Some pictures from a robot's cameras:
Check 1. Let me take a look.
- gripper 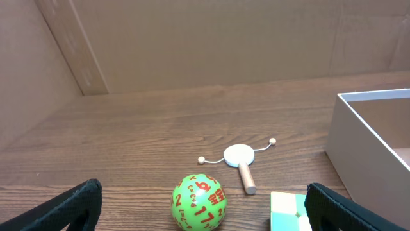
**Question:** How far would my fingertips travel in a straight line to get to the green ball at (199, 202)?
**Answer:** Right now, the green ball at (199, 202) is 133 mm from the gripper tips.

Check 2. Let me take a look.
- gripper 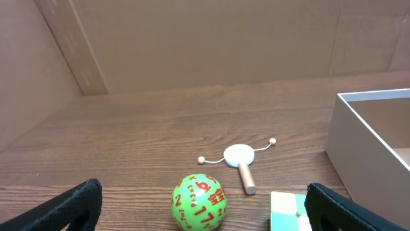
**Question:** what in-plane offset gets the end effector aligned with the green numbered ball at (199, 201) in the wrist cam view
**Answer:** For a straight-on approach to the green numbered ball at (199, 201), shift the end effector 6 mm to the left and 103 mm down.

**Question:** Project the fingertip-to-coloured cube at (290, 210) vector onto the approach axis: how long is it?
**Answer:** Moving straight along its axis, the tool tip reaches the level of the coloured cube at (290, 210) after 72 mm.

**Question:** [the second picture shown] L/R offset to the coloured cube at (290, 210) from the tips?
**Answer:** The side offset from the fingertips to the coloured cube at (290, 210) works out to 84 mm to the right.

